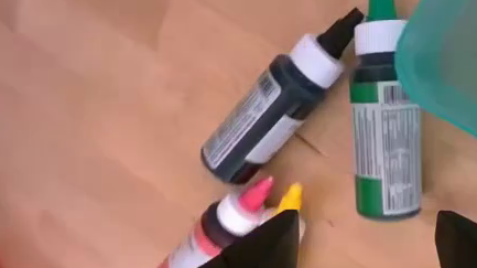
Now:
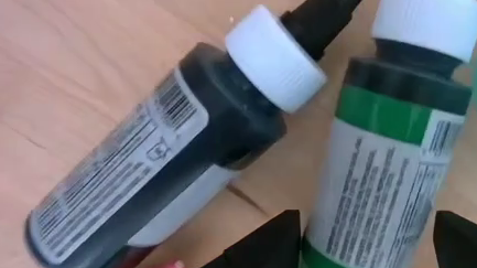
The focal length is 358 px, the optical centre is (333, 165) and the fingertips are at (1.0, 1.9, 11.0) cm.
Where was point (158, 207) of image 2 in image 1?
[259, 139]
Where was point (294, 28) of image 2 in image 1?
[324, 43]
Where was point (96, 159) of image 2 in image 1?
[231, 115]
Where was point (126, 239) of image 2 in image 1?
[245, 156]
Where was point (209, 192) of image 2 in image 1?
[285, 133]
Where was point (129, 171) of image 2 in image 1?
[246, 119]
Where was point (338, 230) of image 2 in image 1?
[357, 158]
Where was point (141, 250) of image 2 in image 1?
[253, 166]
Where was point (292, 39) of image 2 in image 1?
[322, 49]
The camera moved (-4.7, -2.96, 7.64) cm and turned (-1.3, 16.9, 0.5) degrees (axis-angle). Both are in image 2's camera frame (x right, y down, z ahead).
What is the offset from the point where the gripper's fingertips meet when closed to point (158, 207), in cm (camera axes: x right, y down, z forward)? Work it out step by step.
Match in image 1: (259, 139)
Lens distortion: small
Without the rotation = (259, 139) rotated by (1.3, -16.9, -0.5) degrees = (137, 129)
Disparity in y = 129 - 207 = -78 px
Pixels from centre = 129 - 165 = -36 px
Depth = (focal length * move down - pixels from centre * move ahead) / disparity = (358 * (-2.96) - (-36) * 7.64) / (-78) = (-1059.68 - (-275.04)) / (-78) = -784.64 / (-78) = 10.1 cm
Right of the camera = (x - centre x) * depth / focal length = (158 - 333) * 10.1 / 358 = -4.9 cm
Down from the camera = (y - centre y) * depth / focal length = (207 - 165) * 10.1 / 358 = 1.2 cm
From the fingertips = (right, down, depth) - fingertips = (-4.9, 1.2, 10.1) - (1.0, 1.9, 11.0) = (-5.9, -0.7, -0.9) cm
Between the fingers? no
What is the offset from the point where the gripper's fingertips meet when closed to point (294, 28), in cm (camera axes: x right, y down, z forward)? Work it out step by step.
Match in image 1: (324, 43)
Lens distortion: small
Without the rotation = (324, 43) rotated by (1.3, -16.9, -0.5) degrees = (213, 28)
Disparity in x = 213 - 294 = -81 px
Pixels from centre = 213 - 333 = -120 px
Depth = (focal length * move right - pixels from centre * move ahead) / disparity = (358 * (-4.7) - (-120) * 7.64) / (-81) = (-1682.6 - (-916.8)) / (-81) = -765.8 / (-81) = 9.5 cm
Right of the camera = (x - centre x) * depth / focal length = (294 - 333) * 9.5 / 358 = -1.0 cm
Down from the camera = (y - centre y) * depth / focal length = (28 - 165) * 9.5 / 358 = -3.6 cm
From the fingertips = (right, down, depth) - fingertips = (-1.0, -3.6, 9.5) - (1.0, 1.9, 11.0) = (-2.0, -5.5, -1.5) cm
Between the fingers? no
